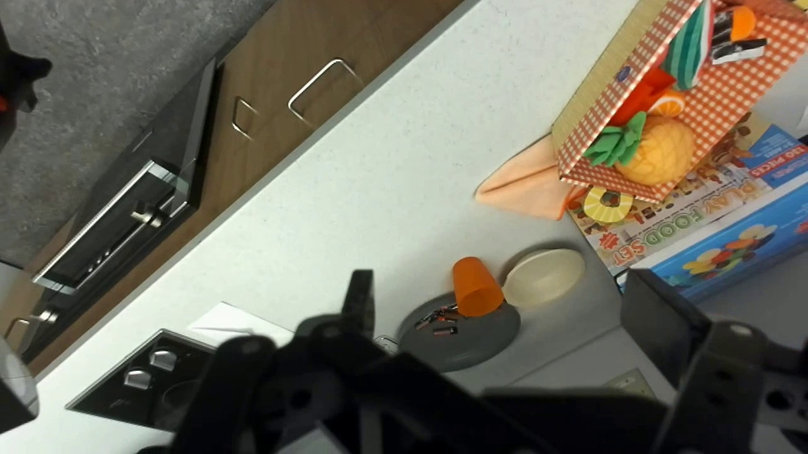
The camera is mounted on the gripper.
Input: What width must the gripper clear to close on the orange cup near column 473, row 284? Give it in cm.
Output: Around 7.6 cm, I'd say.
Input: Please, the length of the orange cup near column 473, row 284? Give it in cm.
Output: Approximately 10.7 cm.
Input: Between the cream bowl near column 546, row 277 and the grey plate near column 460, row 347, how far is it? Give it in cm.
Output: Estimated: 23.0 cm.
